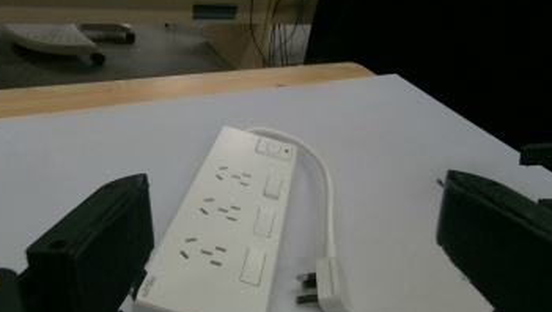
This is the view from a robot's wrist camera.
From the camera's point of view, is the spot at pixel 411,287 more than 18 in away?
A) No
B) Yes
A
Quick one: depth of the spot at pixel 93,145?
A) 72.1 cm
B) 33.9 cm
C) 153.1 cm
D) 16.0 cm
B
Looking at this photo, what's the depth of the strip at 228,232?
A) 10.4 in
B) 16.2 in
A
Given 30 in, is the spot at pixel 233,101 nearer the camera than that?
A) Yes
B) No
A
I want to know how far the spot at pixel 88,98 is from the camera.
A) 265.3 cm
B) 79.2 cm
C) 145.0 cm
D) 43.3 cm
D
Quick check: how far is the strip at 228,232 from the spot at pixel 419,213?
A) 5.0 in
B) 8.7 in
B
